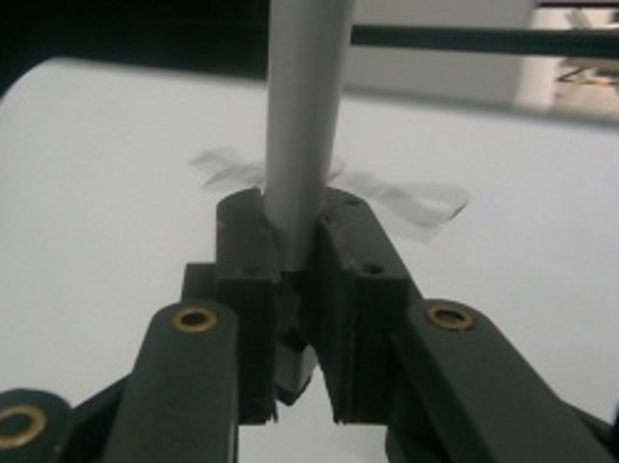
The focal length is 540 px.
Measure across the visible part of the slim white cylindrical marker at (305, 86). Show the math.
Real span ≈ 1.1 cm
Opposite edges: (269, 84), (338, 89)
Apparent span = √((338 - 269)² + (89 - 84)²) = 69 px
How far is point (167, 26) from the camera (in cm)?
143.7
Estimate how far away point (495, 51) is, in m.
0.950
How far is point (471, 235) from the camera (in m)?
0.175
